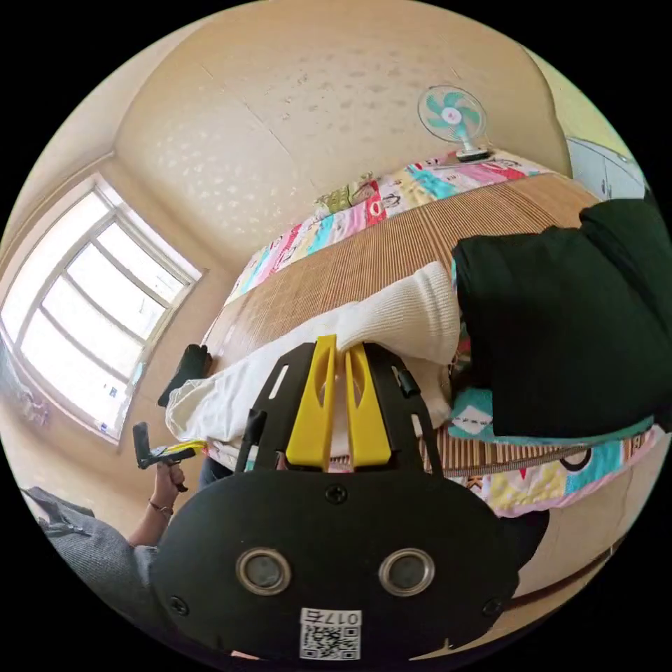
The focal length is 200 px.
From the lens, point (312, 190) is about 1.277 m away.
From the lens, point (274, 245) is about 1.598 m away.
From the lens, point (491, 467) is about 0.185 m away.
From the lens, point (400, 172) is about 1.010 m away.
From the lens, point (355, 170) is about 1.095 m away.
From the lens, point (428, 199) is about 0.659 m away.
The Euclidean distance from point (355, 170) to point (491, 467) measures 1.680 m.
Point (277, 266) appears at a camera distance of 1.198 m.
